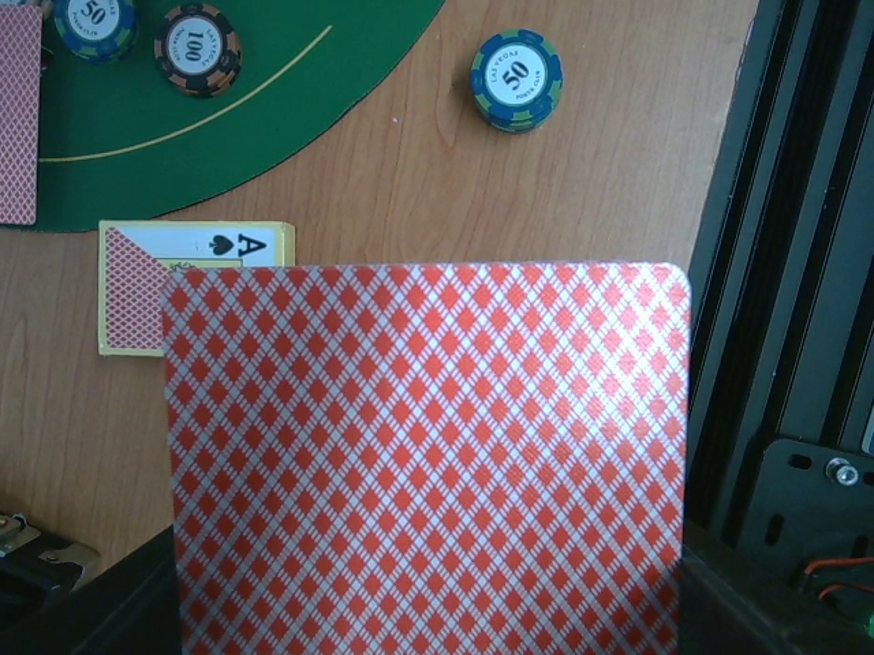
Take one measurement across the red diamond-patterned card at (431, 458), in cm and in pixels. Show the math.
True size: about 6.2 cm
Edge pixels: (171, 458), (683, 458)
Size in pixels = 683 - 171 = 512 px
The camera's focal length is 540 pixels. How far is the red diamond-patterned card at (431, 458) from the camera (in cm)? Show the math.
Depth = focal length * true size / size in pixels = 540 * 6.2 / 512 = 6.5 cm
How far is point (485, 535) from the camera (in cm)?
6.5
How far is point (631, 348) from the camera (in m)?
0.064
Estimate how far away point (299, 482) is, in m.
0.063
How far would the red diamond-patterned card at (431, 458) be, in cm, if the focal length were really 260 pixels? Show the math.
Depth = focal length * true size / size in pixels = 260 * 6.2 / 512 = 3.1 cm
